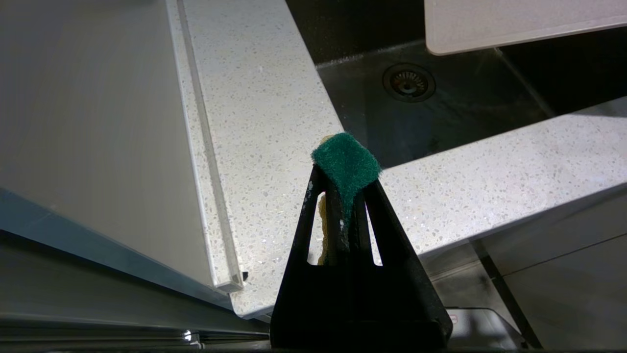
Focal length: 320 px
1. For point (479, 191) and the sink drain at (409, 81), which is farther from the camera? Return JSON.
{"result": "sink drain at (409, 81)"}
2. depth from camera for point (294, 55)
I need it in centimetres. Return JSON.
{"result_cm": 44.9}
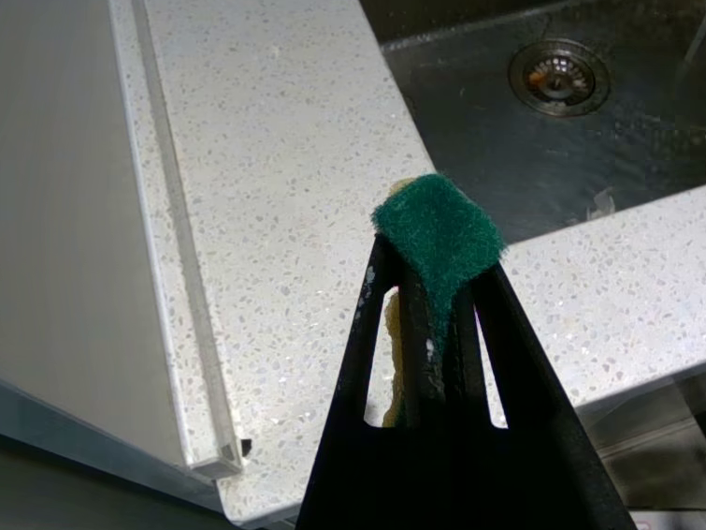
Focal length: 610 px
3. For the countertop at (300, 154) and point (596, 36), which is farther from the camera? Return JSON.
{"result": "point (596, 36)"}
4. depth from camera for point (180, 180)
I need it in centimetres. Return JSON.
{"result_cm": 39.1}
